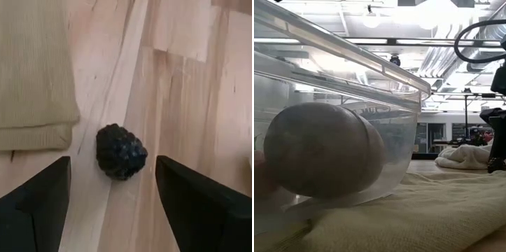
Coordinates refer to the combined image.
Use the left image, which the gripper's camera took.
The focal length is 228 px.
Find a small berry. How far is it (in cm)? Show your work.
Pixel: (122, 152)
Edges: (97, 132), (137, 172)
Size in the image = √((137 − 97)² + (172 − 132)²) = 57 px
Physical size ≈ 2.7 cm
Distance = focal length × physical size ÷ size in the image = 228 × 2.7 ÷ 57 = 10.8 cm
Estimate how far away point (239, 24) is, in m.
0.157
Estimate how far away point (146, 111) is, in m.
0.128
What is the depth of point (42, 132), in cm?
11.3
